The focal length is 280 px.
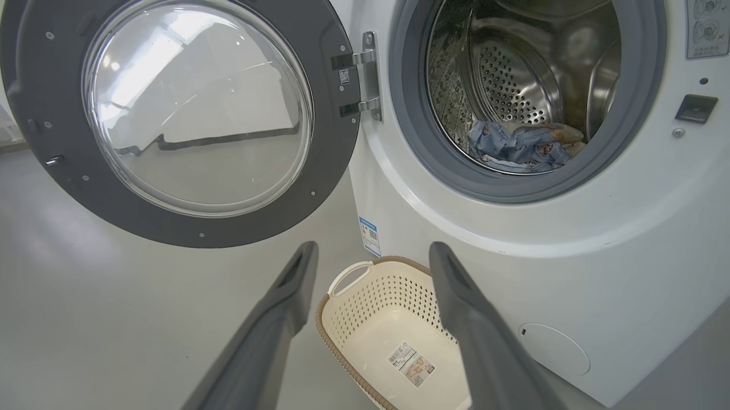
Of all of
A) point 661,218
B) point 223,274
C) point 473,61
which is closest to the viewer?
point 661,218

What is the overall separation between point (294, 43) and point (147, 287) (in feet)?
2.582

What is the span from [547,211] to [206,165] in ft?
1.467

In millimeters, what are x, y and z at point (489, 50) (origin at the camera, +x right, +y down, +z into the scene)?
(261, -319, 569)

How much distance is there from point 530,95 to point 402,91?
31.9 centimetres

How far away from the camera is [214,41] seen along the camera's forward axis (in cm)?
31.6

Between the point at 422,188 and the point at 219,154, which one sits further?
the point at 422,188

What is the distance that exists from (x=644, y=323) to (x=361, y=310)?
42.1 centimetres

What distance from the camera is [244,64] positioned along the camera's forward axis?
339 millimetres

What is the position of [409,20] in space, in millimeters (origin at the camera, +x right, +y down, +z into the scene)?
(60, -240, 358)

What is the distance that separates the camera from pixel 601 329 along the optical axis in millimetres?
334

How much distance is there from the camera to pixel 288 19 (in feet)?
1.159

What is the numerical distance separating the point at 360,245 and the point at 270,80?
20.32 inches

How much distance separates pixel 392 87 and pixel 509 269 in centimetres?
32.6

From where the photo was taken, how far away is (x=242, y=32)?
0.320 metres

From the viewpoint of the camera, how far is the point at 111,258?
89.5 centimetres

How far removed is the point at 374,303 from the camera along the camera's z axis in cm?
57.8

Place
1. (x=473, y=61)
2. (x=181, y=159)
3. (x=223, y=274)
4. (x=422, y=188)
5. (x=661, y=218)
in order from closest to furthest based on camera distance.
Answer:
1. (x=661, y=218)
2. (x=181, y=159)
3. (x=422, y=188)
4. (x=473, y=61)
5. (x=223, y=274)

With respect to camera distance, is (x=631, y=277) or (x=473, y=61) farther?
(x=473, y=61)

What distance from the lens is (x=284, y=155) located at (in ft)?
1.439

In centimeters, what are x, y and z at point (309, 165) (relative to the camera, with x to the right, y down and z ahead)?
(-9.0, -6.5, 46.7)

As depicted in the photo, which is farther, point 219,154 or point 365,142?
point 365,142

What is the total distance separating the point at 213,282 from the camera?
74.5cm
